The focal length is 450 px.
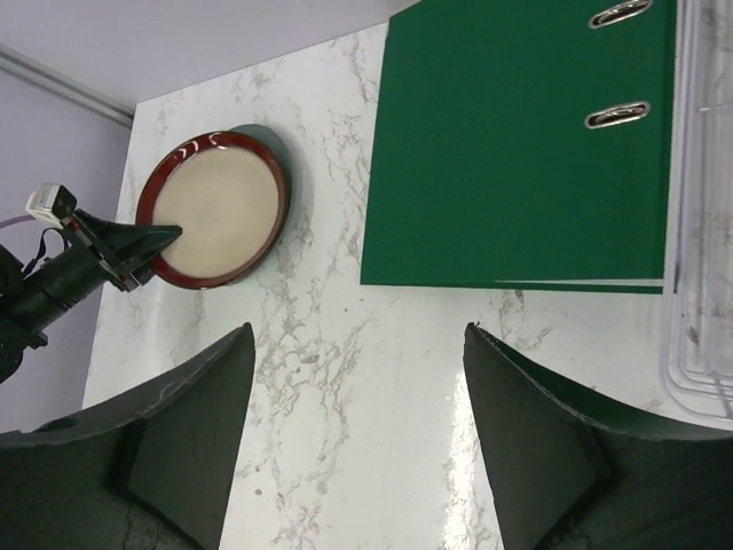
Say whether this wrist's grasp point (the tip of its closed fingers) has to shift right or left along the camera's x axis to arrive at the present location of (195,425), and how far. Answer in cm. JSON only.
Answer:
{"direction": "left", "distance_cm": 3.5}

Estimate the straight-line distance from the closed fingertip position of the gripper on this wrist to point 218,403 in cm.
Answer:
5.2

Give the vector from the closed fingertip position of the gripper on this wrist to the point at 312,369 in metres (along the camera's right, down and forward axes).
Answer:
(-0.057, 0.084, 0.355)

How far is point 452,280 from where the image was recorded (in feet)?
1.305

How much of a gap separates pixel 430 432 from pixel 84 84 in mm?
792

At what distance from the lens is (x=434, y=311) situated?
1.436ft

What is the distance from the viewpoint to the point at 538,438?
87mm

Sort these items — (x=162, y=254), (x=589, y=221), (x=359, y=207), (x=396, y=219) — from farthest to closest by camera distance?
(x=162, y=254) → (x=359, y=207) → (x=396, y=219) → (x=589, y=221)

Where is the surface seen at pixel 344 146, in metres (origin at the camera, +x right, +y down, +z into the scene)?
(-0.024, -0.155, 0.533)

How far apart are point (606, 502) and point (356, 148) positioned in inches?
19.48

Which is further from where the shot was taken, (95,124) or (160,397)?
(95,124)

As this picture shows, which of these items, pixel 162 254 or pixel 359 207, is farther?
pixel 162 254

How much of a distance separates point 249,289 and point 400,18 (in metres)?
0.370

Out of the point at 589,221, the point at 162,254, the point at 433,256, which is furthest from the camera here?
the point at 162,254

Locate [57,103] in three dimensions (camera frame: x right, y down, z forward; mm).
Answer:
(-518, -291, 749)

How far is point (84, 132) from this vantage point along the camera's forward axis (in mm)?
788

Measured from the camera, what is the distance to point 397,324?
45.6 centimetres

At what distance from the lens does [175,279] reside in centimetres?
54.5

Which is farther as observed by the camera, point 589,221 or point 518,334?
point 518,334

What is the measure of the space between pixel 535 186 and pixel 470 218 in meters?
0.062

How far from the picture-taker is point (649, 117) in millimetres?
297

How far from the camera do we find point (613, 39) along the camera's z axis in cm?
32.4

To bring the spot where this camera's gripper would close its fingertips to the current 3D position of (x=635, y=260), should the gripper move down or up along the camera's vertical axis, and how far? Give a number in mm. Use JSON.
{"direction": "up", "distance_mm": 31}

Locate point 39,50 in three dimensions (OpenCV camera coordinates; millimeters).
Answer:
(-491, -340, 670)

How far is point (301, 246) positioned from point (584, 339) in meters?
0.323

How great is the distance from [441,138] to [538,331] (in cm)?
20.1

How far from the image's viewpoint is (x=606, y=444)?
0.206ft
